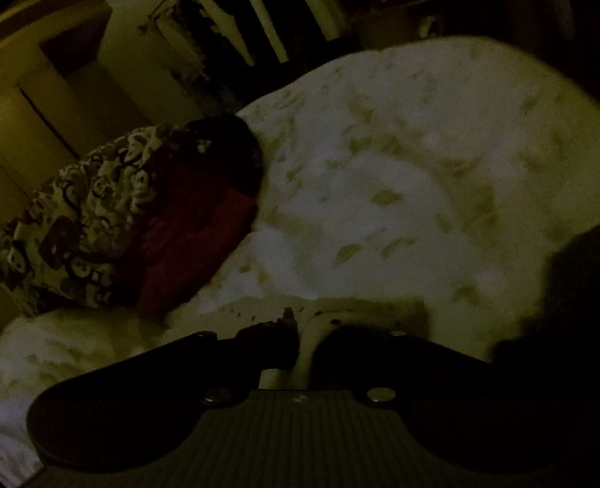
how much behind the floral-printed bed at pixel (413, 158) is the patterned fabric at pixel (86, 210)
Answer: 0.071 m.
Which is the more faraway one, the spot at pixel (327, 30) or the spot at pixel (409, 287)?
Answer: The spot at pixel (327, 30).
How far away from the viewer does the spot at pixel (269, 221) sit?
Answer: 0.468 m.
Does the camera see the spot at pixel (264, 127) from a shorter distance than the spot at pixel (417, 264)? (Y/N)
Answer: N.
camera to the spot at pixel (456, 257) distance pls
Answer: 0.241 m.
What is the distance between the camera and the spot at pixel (463, 232)?
Answer: 0.252 m.
